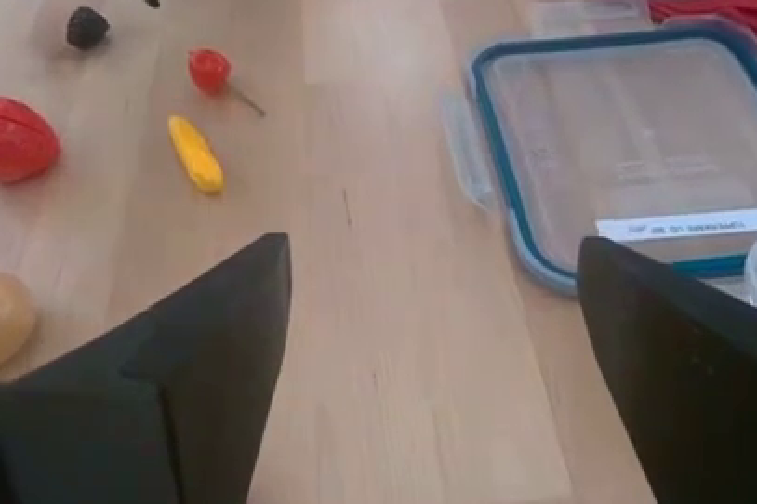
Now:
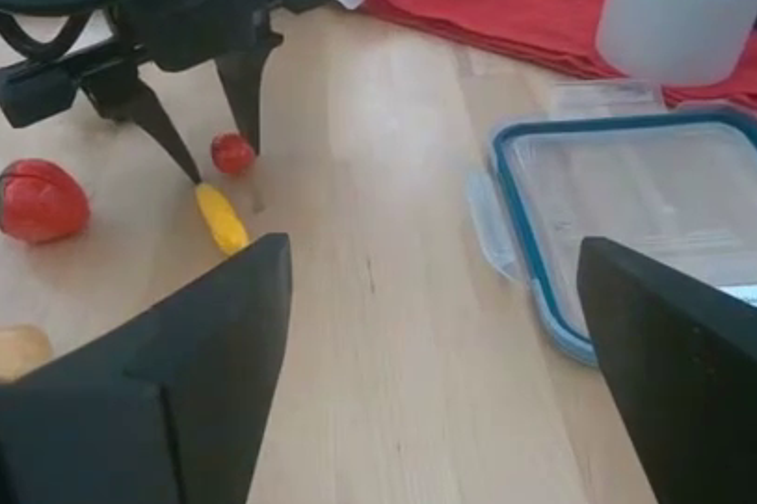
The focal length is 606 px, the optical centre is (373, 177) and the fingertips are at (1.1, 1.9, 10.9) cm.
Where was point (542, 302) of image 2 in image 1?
[517, 232]
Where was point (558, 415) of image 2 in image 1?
[530, 346]
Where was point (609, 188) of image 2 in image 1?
[589, 111]
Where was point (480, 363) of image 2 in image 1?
[455, 295]
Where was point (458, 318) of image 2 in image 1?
[434, 251]
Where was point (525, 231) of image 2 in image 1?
[502, 160]
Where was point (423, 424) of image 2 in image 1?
[398, 357]
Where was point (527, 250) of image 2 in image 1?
[504, 179]
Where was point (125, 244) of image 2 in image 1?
[98, 181]
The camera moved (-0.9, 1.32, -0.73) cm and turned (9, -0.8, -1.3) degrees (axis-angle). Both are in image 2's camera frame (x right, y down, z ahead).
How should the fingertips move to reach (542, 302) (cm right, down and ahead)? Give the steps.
In image 1: (517, 232)
Lens distortion: small
Corrected for the turn = (517, 232) rotated by (-9, 0.8, 1.3) degrees = (528, 334)
Shift in y = 334 - 302 = 32 px
Pixels from centre = 334 - 177 = 157 px
Depth = (focal length * move down - pixels from centre * move ahead) / shift = (606 * 1.32 - 157 * (-0.73)) / 32 = (799.92 - (-114.61)) / 32 = 914.53 / 32 = 28.6 cm
Right of the camera = (x - centre x) * depth / focal length = (542 - 373) * 28.6 / 606 = 8.0 cm
Down from the camera = (y - centre y) * depth / focal length = (302 - 177) * 28.6 / 606 = 5.9 cm
Offset = (right, down, depth) - fingertips = (8.0, 5.9, 28.6) - (1.1, 1.9, 10.9) = (6.9, 4.0, 17.7) cm
Would the fingertips close on that exact spot? no
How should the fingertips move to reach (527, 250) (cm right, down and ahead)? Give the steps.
In image 1: (504, 179)
Lens distortion: small
Corrected for the turn = (504, 179) rotated by (-9, 0.8, 1.3) degrees = (514, 278)
Shift in y = 278 - 250 = 28 px
Pixels from centre = 278 - 177 = 101 px
Depth = (focal length * move down - pixels from centre * move ahead) / shift = (606 * 1.32 - 101 * (-0.73)) / 28 = (799.92 - (-73.73)) / 28 = 873.65 / 28 = 31.2 cm
Right of the camera = (x - centre x) * depth / focal length = (527 - 373) * 31.2 / 606 = 7.9 cm
Down from the camera = (y - centre y) * depth / focal length = (250 - 177) * 31.2 / 606 = 3.8 cm
Offset = (right, down, depth) - fingertips = (7.9, 3.8, 31.2) - (1.1, 1.9, 10.9) = (6.8, 1.9, 20.3) cm
Would the fingertips close on that exact spot? no
